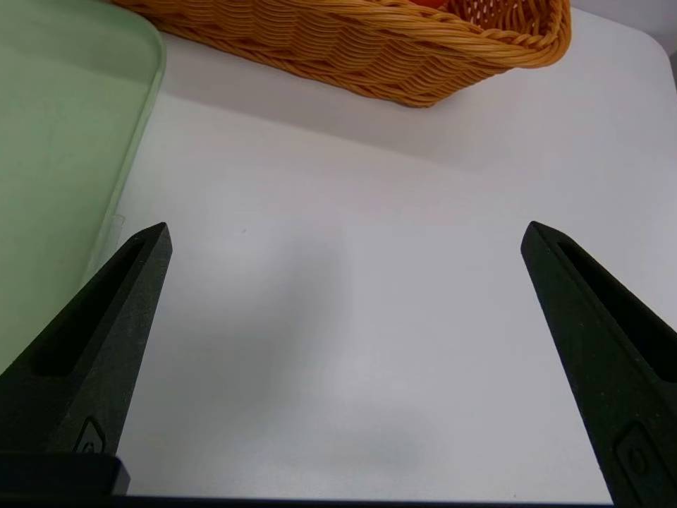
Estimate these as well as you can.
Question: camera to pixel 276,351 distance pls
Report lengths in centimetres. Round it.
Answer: About 23 cm from the camera.

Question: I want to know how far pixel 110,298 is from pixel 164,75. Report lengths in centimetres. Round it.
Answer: approx 23 cm

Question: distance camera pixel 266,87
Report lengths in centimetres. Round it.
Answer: Looks like 29 cm.

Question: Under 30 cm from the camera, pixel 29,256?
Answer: Yes.

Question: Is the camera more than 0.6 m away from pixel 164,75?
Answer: No.

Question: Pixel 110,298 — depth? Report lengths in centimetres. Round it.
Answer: About 9 cm.

